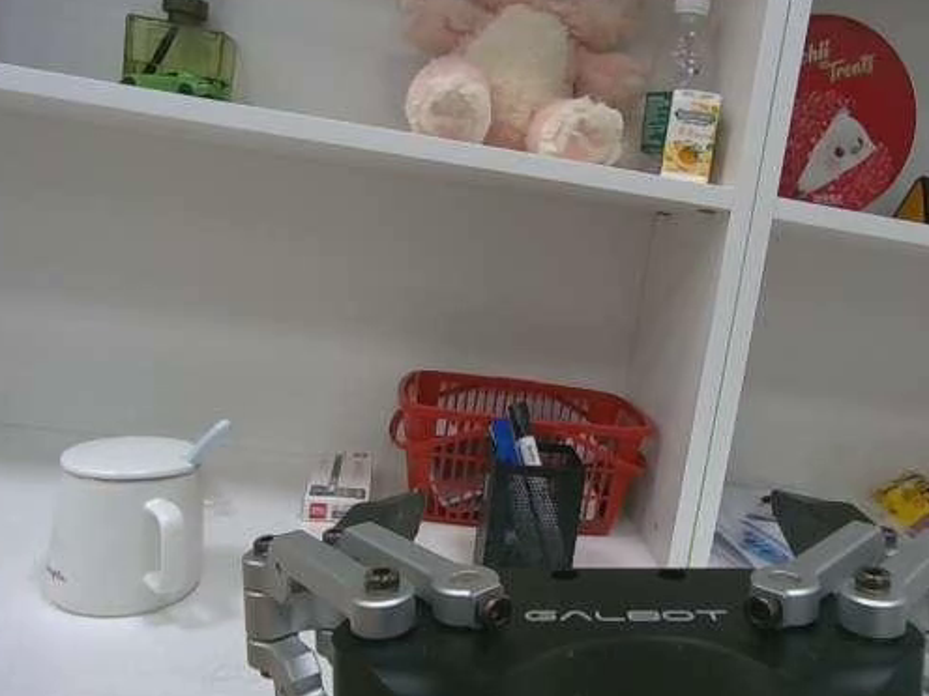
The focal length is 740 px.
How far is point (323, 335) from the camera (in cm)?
81.0
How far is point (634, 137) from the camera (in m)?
0.731
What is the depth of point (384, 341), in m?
0.821
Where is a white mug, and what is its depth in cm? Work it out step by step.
Position in the image: (124, 521)
Edges: (115, 615), (145, 436)
Size in the image = √((145 - 115)² + (615 - 436)²) = 181 px
Actual size ≈ 12.0 cm
Distance from the camera = focal length · actual size / size in the image = 740 · 12.0 / 181 = 49.1 cm
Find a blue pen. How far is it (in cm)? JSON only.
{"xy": [506, 438], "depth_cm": 59.1}
